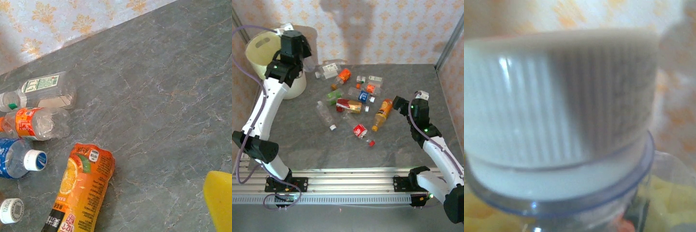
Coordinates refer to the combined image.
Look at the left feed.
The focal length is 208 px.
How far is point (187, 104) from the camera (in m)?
0.33
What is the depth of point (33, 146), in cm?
37.6
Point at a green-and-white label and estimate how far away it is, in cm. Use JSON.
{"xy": [43, 83], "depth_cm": 38.4}
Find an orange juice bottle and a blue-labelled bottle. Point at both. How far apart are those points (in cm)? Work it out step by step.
Orange juice bottle: pixel (82, 190), depth ~ 24.4 cm
Blue-labelled bottle: pixel (2, 155), depth ~ 30.6 cm
Offset in the image plane ~ 12.7 cm
Depth offset = 30.6 - 24.4 = 6.2 cm
Straight-line distance = sqrt(offset in the image plane**2 + depth offset**2) = sqrt(12.7**2 + 6.2**2) = 14.1 cm
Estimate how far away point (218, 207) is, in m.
0.08
